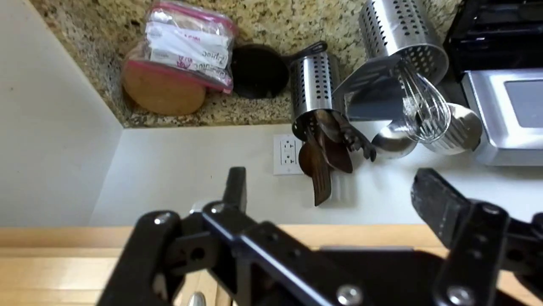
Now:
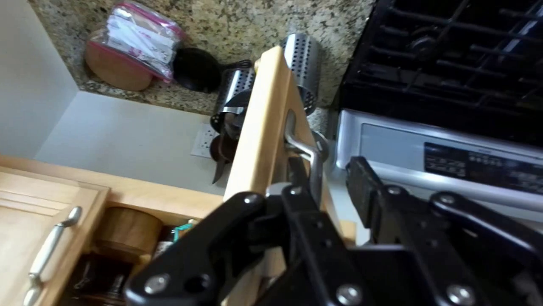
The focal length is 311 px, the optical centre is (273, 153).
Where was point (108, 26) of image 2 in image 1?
[148, 36]
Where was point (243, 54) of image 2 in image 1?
[312, 36]
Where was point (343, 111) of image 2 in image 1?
[470, 74]
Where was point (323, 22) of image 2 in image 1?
out of view
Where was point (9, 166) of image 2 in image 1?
[64, 245]
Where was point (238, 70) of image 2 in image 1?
[309, 58]
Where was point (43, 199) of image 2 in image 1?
hidden
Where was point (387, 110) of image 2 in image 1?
[522, 61]
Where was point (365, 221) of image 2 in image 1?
on the gripper
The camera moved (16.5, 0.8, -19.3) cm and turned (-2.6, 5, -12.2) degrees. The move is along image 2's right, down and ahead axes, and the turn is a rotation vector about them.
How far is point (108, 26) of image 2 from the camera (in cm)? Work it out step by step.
Match in image 1: (148, 36)
Lens distortion: small
Corrected for the turn = (148, 36) rotated by (2.6, -5, 12.2) degrees = (144, -13)
Parallax in y = -13 - 26 = -39 px
Pixels from centre = -13 - 153 = -166 px
Depth = (focal length * move down - pixels from centre * move ahead) / parallax = (311 * 0.8 - (-166) * (-19.3)) / (-39) = (248.8 - 3203.8) / (-39) = -2955 / (-39) = 75.8 cm
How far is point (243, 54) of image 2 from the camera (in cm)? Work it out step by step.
Match in image 1: (312, 36)
Lens distortion: small
Corrected for the turn = (312, 36) rotated by (2.6, -5, 12.2) degrees = (311, 29)
Parallax in x = 311 - 243 = 68 px
Pixels from centre = 311 - 273 = 38 px
Depth = (focal length * move right - pixels from centre * move ahead) / parallax = (311 * 16.5 - 38 * (-19.3)) / 68 = (5131.5 - (-733.4)) / 68 = 5864.9 / 68 = 86.2 cm
